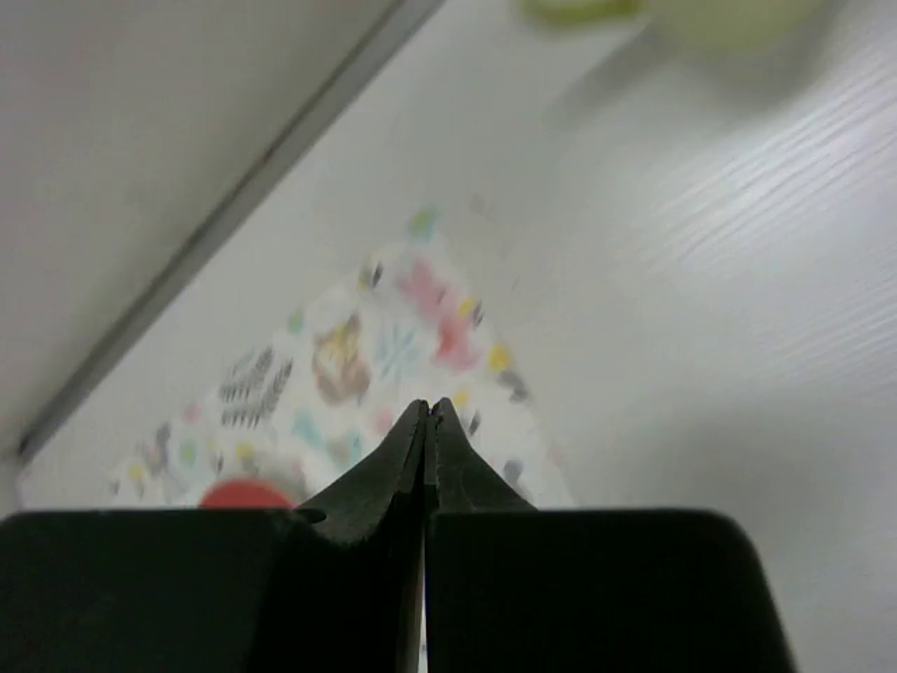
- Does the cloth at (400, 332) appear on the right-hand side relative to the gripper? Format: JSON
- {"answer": false}
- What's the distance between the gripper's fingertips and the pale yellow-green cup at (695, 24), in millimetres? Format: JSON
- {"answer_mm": 219}
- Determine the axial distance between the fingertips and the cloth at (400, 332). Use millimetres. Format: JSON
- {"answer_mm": 164}
